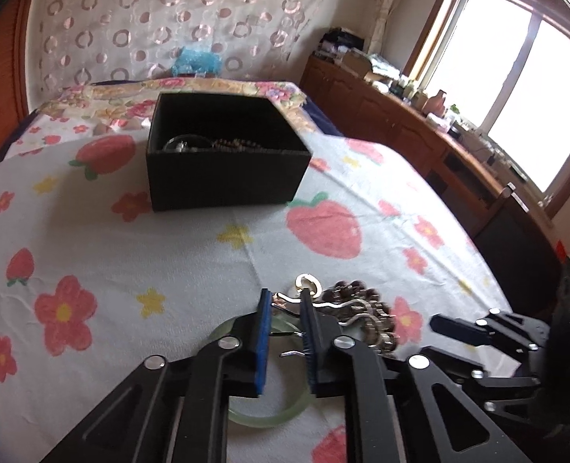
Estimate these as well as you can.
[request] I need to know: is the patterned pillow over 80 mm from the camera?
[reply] I don't see the patterned pillow anywhere in the frame.
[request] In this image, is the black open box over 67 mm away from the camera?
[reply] yes
